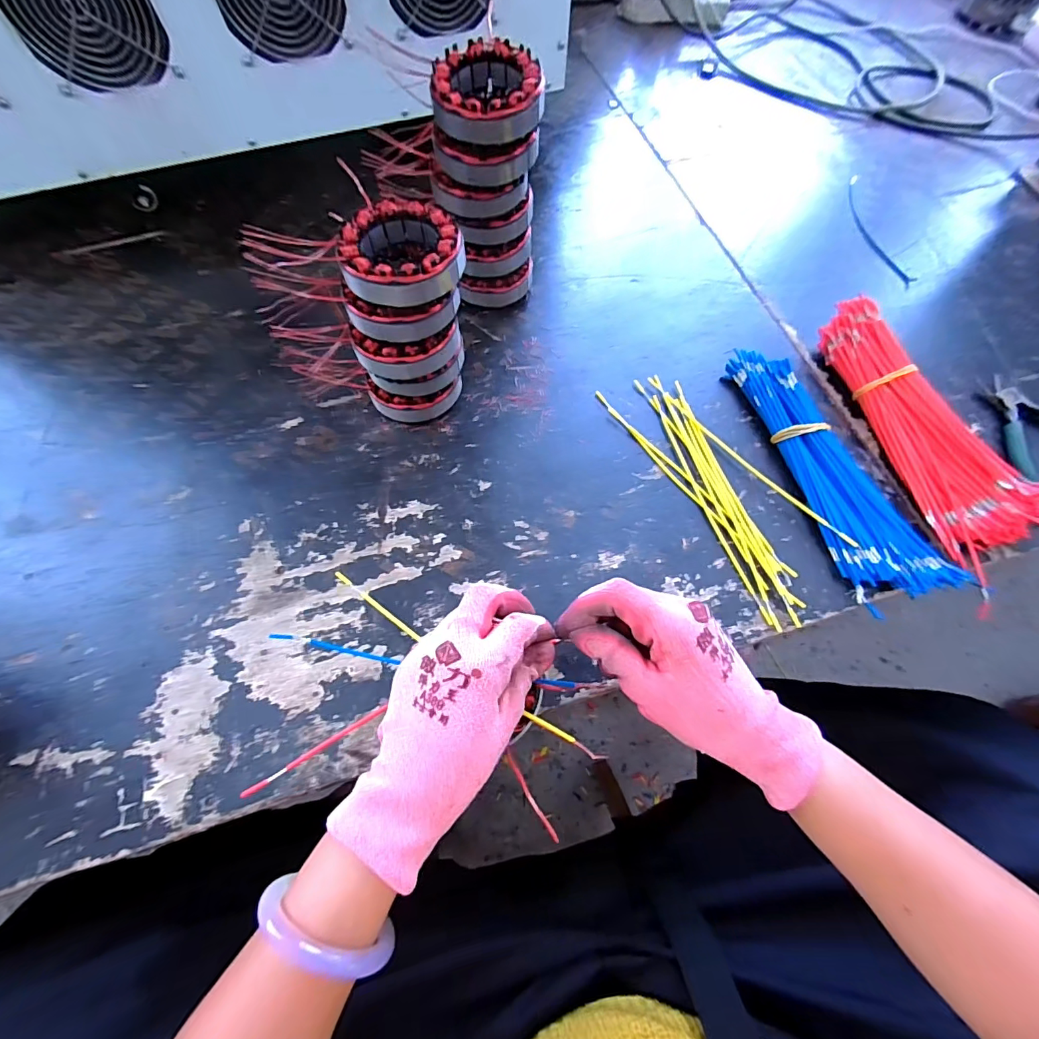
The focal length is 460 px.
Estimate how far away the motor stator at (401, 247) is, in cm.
33.0
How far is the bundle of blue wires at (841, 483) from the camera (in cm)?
40.6
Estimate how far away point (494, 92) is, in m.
0.344
